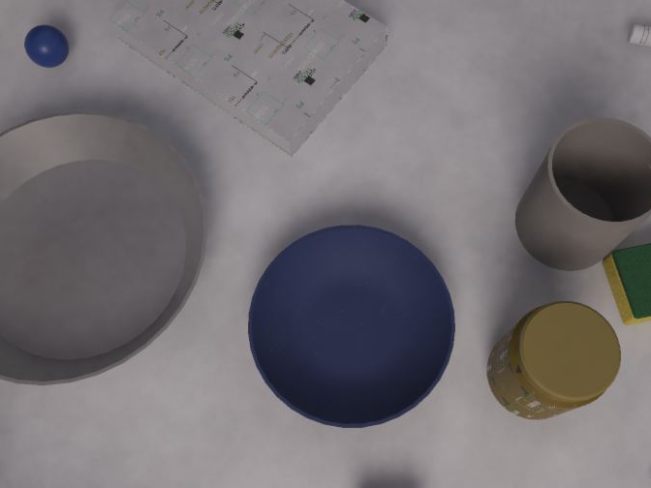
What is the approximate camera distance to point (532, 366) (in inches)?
17.90

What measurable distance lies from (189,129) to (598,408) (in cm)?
43.7

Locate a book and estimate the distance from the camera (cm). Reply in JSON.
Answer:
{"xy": [259, 56], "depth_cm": 64.0}

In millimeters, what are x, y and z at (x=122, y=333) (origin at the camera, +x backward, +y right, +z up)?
(-584, -172, -76)

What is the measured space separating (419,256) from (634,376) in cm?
20.2

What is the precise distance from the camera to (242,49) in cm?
64.3

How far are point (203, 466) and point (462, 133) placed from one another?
0.37 meters

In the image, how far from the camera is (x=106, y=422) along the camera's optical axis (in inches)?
22.19

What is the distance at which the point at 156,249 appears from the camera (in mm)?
608

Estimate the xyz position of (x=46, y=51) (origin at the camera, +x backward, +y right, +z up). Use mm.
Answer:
(-649, -262, 180)

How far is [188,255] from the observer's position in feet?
1.96

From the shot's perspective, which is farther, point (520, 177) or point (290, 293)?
point (520, 177)

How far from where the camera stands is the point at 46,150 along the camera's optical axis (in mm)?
628

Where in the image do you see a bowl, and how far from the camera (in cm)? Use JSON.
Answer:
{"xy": [351, 326], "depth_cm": 57.9}

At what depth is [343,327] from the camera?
57.8 cm

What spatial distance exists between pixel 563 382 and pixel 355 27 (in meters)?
0.38

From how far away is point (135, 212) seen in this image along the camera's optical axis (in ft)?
2.04
